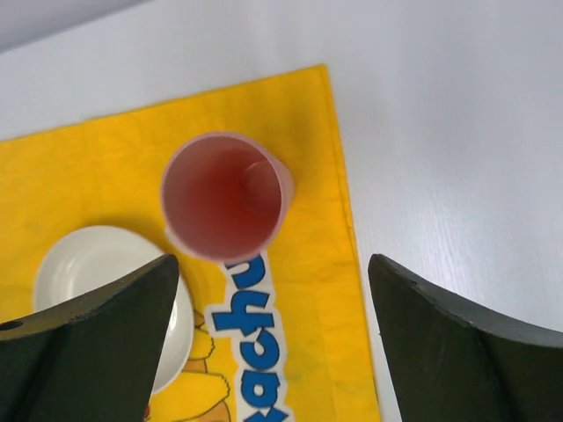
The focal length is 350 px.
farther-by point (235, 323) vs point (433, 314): 11.1 in
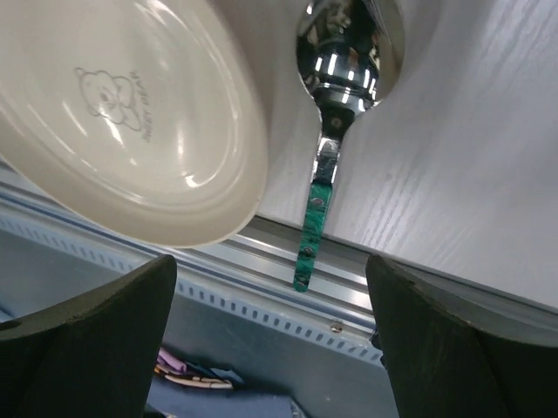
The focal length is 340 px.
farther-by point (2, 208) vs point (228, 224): 5.2 in
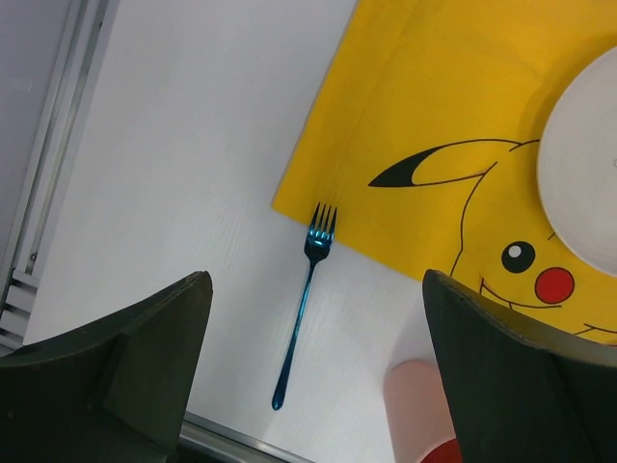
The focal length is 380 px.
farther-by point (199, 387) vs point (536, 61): 2.7 in
